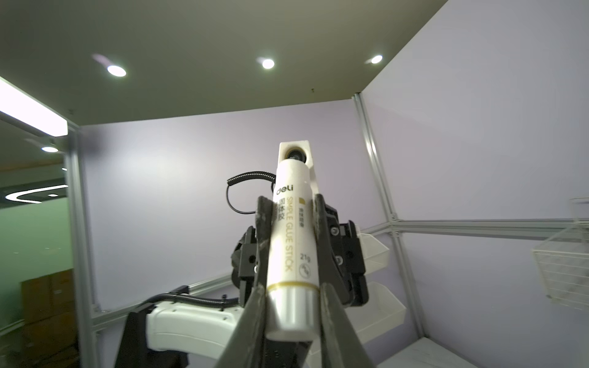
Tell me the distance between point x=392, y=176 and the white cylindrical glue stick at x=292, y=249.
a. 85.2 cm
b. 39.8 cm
a
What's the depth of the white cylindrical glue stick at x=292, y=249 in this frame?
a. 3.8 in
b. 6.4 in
a
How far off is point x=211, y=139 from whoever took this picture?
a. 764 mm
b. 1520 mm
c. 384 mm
a
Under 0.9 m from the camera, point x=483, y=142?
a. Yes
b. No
a
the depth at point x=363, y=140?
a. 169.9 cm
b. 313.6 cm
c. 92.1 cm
c
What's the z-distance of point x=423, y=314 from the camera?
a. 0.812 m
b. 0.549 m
a
